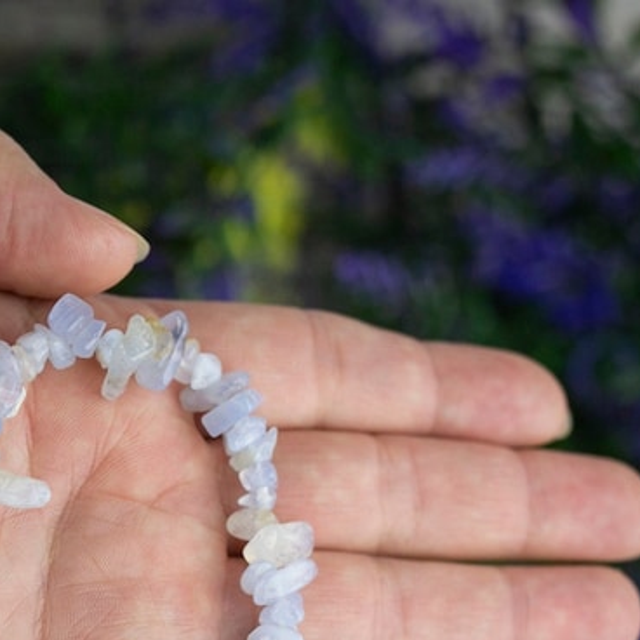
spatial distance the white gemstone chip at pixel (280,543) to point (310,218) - 12.5cm.
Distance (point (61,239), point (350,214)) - 12.9cm.
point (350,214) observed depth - 41.9cm.
